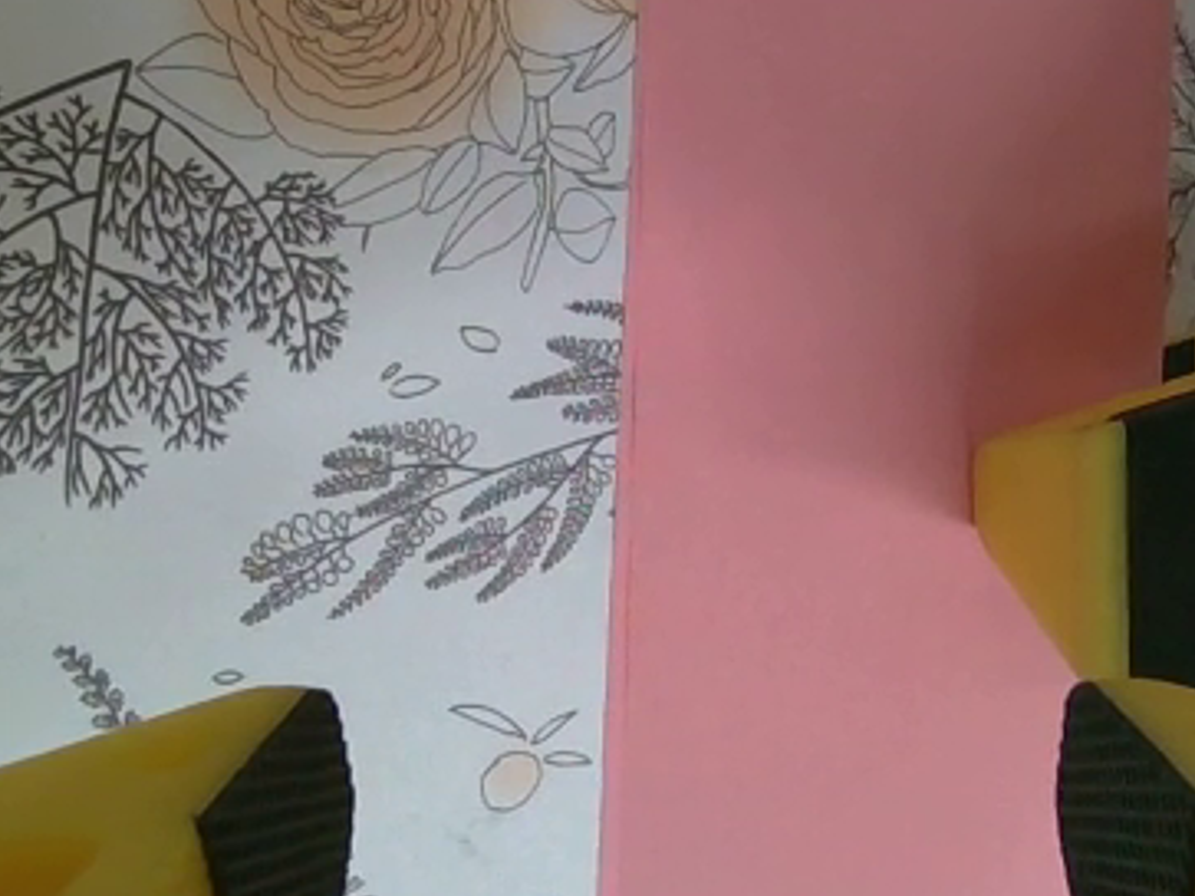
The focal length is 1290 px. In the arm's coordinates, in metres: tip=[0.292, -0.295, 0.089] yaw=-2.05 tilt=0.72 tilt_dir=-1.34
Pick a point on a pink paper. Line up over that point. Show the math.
Pink paper: at (900, 186)
Where the gripper would land: (363, 555)
Error right in the picture: about 0.078 m
Error up in the picture: about 0.045 m
Picture right, in the arm's axes = (cos(yaw), sin(yaw)) = (cos(-2.05), sin(-2.05)) = (-0.461, -0.887)
Picture up, in the arm's axes = (-sin(yaw), cos(yaw)) = (0.887, -0.461)
Move = error right * picture right + error up * picture up = 0.078 * (-0.461, -0.887) + 0.045 * (0.887, -0.461) = (0.004, -0.090) m
Target = tip + move = (0.292, -0.295) + (0.004, -0.090) = (0.296, -0.385) m
Length of the move = sqrt(0.004^2 + (-0.090)^2) = 0.090 m
Lined up to begin with (within 0.02 m)? 0.090 >= 0.02, so no
